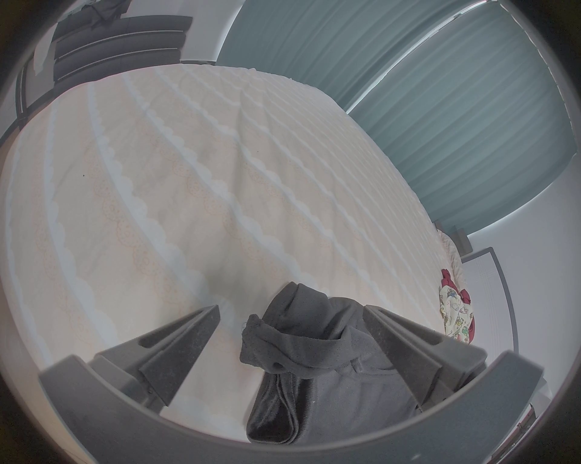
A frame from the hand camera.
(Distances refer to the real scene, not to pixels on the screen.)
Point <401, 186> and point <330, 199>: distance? ~75.4cm
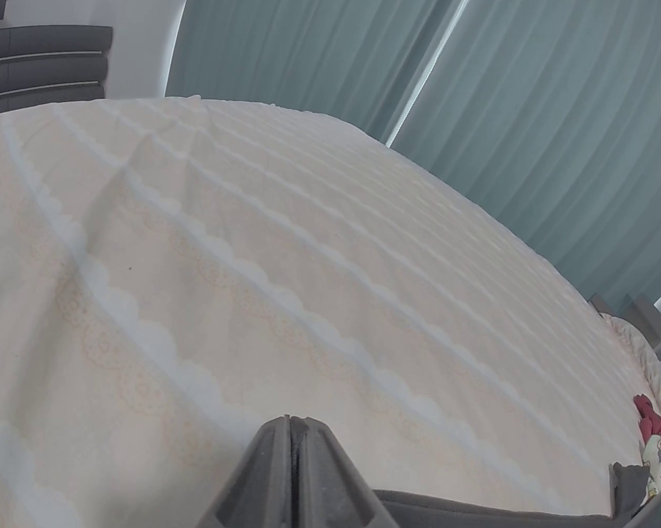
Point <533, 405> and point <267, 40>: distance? ~179.6cm
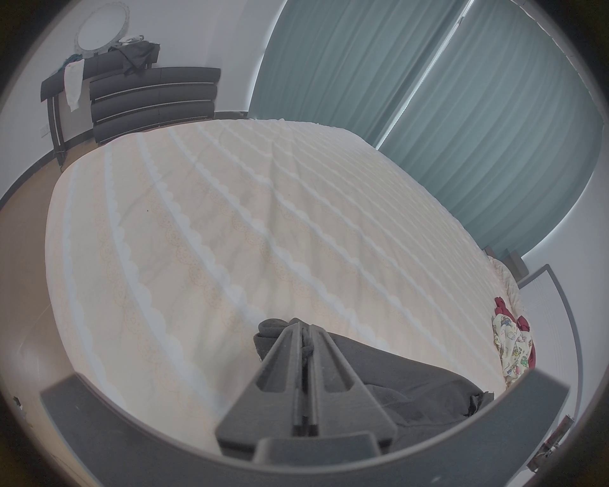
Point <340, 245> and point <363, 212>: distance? ~14.0cm
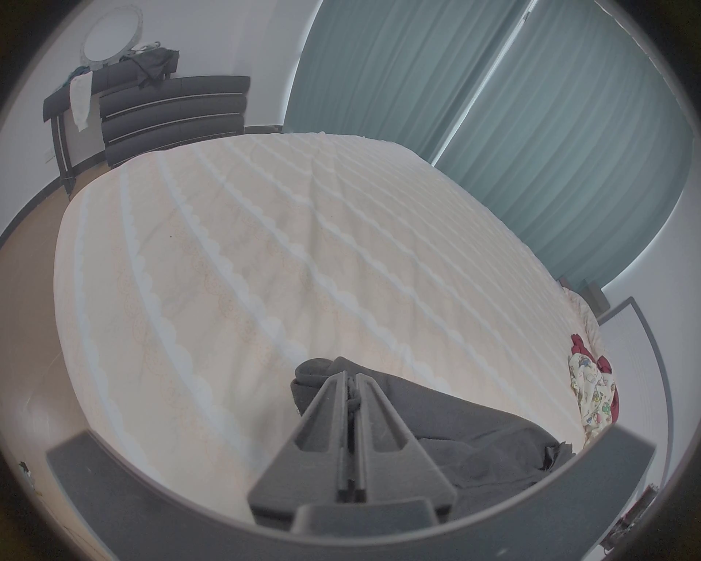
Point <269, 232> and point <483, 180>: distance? ~151.0cm
